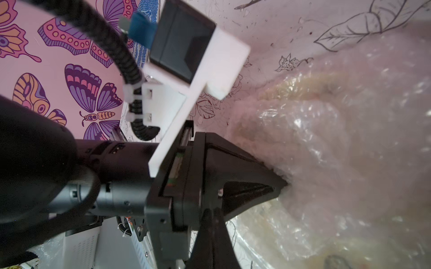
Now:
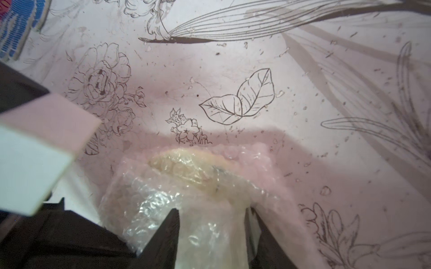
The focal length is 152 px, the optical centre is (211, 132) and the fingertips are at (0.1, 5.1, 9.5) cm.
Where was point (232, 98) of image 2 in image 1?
[363, 17]
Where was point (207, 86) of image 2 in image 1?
[322, 18]
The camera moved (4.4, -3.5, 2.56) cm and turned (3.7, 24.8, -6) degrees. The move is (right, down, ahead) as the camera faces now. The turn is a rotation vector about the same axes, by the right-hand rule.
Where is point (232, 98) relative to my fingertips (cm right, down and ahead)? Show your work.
Match in image 1: (363, 17)
Lens distortion: small
Corrected for the turn = (363, 17) rotated by (-3.7, -24.8, 6) degrees = (271, 67)
Disparity in x = 271 - 232 = 39 px
Pixels from centre = 271 - 211 = 60 px
Depth = (focal length * move right - pixels from centre * move ahead) / disparity = (152 * 4.4 - 60 * 2.56) / 39 = (668.8 - 153.6) / 39 = 515.2 / 39 = 13.2 cm
Right of the camera ≈ 1.8 cm
Down from the camera ≈ -2.7 cm
From the fingertips = (right, down, depth) - fingertips = (1.8, -2.7, 13.2) - (0.1, 5.1, 9.5) = (1.7, -7.8, 3.7) cm
Between the fingers? no
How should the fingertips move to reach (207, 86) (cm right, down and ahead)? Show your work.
Match in image 1: (322, 18)
Lens distortion: small
Corrected for the turn = (322, 18) rotated by (-3.7, -24.8, 6) degrees = (247, 58)
Disparity in x = 247 - 207 = 40 px
Pixels from centre = 247 - 211 = 36 px
Depth = (focal length * move right - pixels from centre * move ahead) / disparity = (152 * 4.4 - 36 * 2.56) / 40 = (668.8 - 92.16) / 40 = 576.64 / 40 = 14.4 cm
Right of the camera ≈ -0.5 cm
Down from the camera ≈ -4.1 cm
From the fingertips = (right, down, depth) - fingertips = (-0.5, -4.1, 14.4) - (0.1, 5.1, 9.5) = (-0.6, -9.2, 4.9) cm
Between the fingers? no
